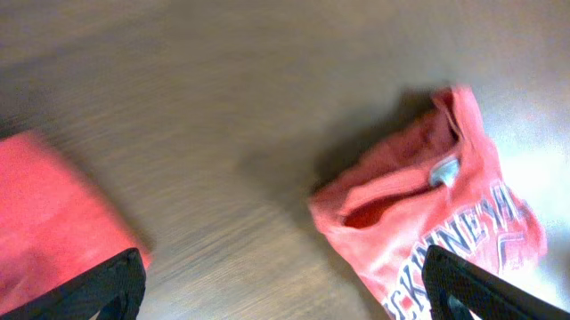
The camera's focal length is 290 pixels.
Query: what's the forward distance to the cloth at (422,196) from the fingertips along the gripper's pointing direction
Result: Close to 5.9 in.
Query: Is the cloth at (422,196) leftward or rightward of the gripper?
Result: Going by the photo, right.
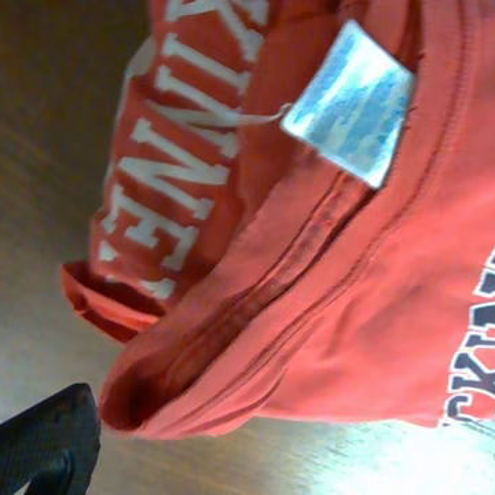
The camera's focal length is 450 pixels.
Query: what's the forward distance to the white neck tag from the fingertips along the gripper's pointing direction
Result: Close to 2.3 in.
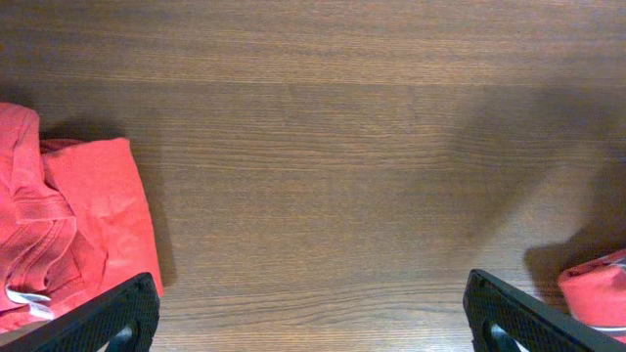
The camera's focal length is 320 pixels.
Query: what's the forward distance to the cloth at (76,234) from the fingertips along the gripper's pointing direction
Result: Close to 7.3 in.
